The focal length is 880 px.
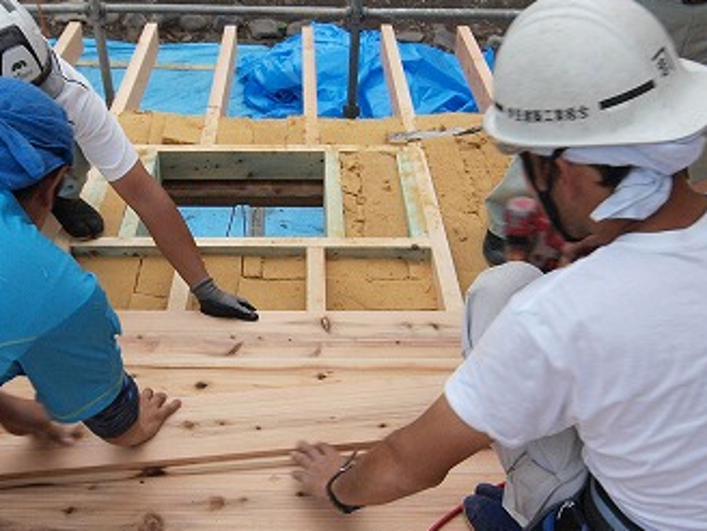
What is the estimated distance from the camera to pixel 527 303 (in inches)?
56.1

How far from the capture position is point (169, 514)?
2.27 meters

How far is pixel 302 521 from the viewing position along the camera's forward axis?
2272mm

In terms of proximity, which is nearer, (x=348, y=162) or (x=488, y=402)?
(x=488, y=402)

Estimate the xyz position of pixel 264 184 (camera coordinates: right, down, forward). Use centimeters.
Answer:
(-50, -44, 493)

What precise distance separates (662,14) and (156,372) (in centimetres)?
200

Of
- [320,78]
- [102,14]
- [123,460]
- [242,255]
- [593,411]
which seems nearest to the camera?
[593,411]

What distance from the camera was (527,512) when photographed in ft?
6.05

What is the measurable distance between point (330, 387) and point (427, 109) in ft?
16.4

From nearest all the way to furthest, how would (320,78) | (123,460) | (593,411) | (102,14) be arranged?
(593,411) < (123,460) < (102,14) < (320,78)

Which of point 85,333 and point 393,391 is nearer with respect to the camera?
point 85,333

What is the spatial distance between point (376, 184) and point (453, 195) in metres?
0.41

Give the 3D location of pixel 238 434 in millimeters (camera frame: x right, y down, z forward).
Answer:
(-330, 483, 2471)

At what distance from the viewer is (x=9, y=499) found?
231 centimetres

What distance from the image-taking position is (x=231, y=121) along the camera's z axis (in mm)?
5192

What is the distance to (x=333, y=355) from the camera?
3027 mm

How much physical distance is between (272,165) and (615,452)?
3.52m

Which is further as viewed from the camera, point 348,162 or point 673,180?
point 348,162

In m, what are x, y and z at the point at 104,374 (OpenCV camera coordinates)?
(-0.59, 0.26, 2.04)

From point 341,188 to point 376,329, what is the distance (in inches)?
58.2

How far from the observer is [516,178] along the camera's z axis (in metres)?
3.14

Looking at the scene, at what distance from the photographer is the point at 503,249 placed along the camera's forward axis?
3.21 meters

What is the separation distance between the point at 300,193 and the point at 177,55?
3.85 m
